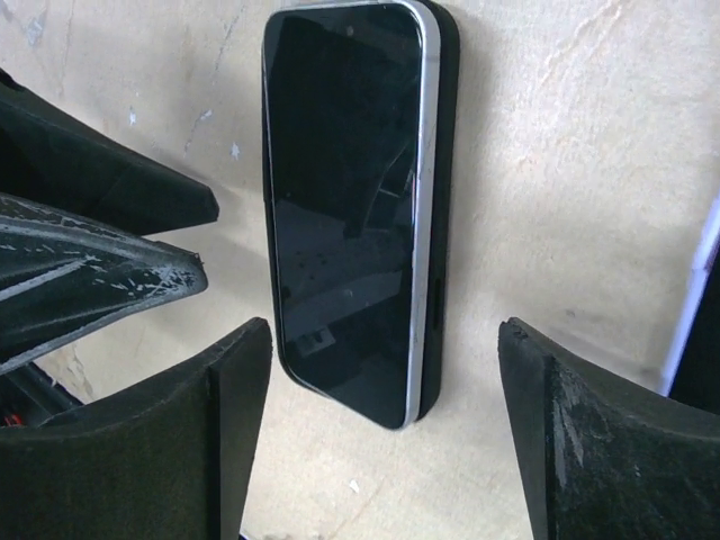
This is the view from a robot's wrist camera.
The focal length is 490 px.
what depth is the phone case at (444, 191) at
[centimeters] Just the number. 16.3
Report the depth value at point (307, 203). [centimeters] Just the number. 18.3
What depth does the camera see point (690, 339) at? [centimeters] Just the number. 12.6
how far between point (407, 378) and the phone case at (444, 191)
[centimeters] Just the number. 6.9
How much depth separates point (307, 325) from point (311, 422)? [centimeters] Just the number. 3.4
Check whether the distance from the camera to point (302, 322) exceeds 10 centimetres. Return a boolean. true
How far does the camera sit from point (407, 378)? [centimeters] Just the number. 17.8
What's the depth to point (307, 128)? [centimeters] Just the number. 17.3
